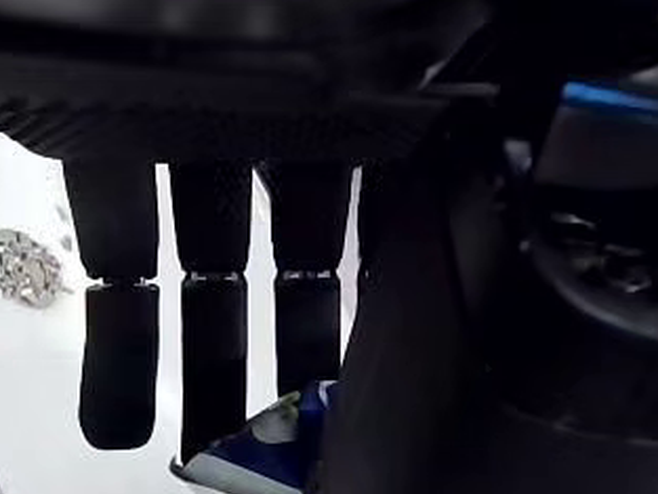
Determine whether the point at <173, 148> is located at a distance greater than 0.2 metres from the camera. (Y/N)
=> N
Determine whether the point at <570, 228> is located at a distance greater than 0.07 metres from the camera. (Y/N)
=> N
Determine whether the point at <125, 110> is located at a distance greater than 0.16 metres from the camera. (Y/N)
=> N
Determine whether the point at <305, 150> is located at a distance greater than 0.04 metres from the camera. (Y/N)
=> Y
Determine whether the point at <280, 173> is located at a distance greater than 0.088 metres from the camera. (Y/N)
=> Y
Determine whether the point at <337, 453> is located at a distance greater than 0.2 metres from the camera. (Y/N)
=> N
